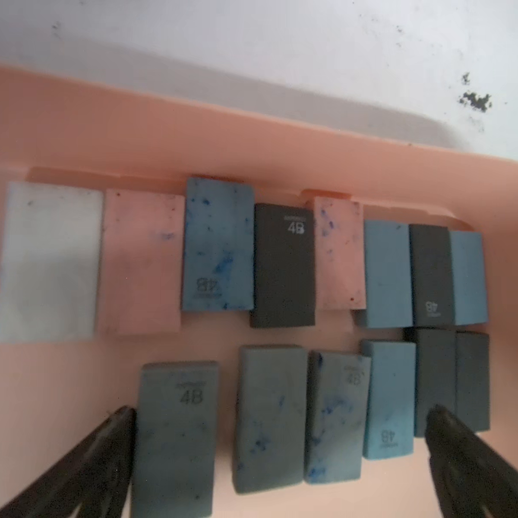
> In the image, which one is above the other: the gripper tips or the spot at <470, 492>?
the gripper tips
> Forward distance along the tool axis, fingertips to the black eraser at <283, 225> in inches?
approx. 1.7 inches
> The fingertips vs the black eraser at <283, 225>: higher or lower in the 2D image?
lower
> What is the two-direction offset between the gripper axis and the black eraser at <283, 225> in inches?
0.0 inches to the left and 1.9 inches up
